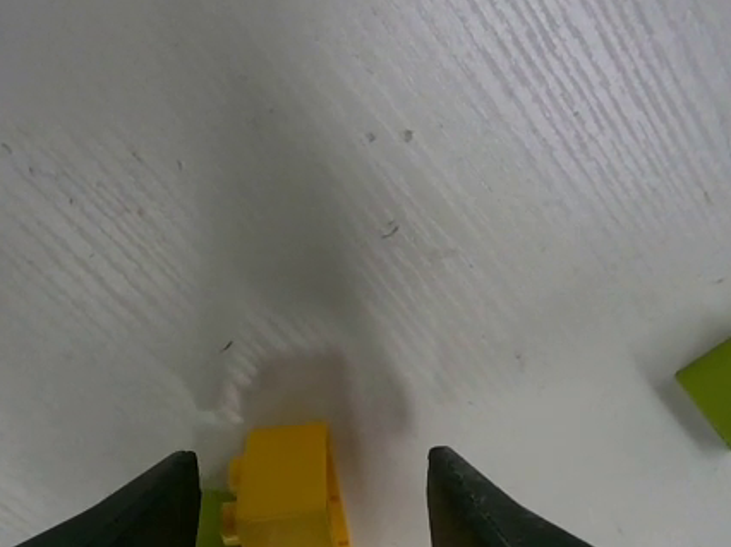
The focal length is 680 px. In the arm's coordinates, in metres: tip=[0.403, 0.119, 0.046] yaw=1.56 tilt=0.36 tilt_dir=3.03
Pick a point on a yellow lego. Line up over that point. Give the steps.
Yellow lego: at (285, 520)
Going straight down, the gripper lands at: (312, 462)
Offset right in the image ≈ -0.005 m
Offset up in the image ≈ 0.000 m
Image right, in the arm's axes = (cos(yaw), sin(yaw)) = (cos(1.56), sin(1.56)) = (0.011, 1.000)
Image up, in the arm's axes = (-sin(yaw), cos(yaw)) = (-1.000, 0.011)
Move = offset right × image right + offset up × image up = -0.005 × (0.011, 1.000) + 0.000 × (-1.000, 0.011) = (0.000, -0.005) m
Goal = tip + move = (0.403, 0.119) + (0.000, -0.005) = (0.403, 0.114) m
Length of the move = √(0.000² + (-0.005)²) = 0.005 m
Lined up already (within 0.02 m)? 0.005 < 0.02, so yes
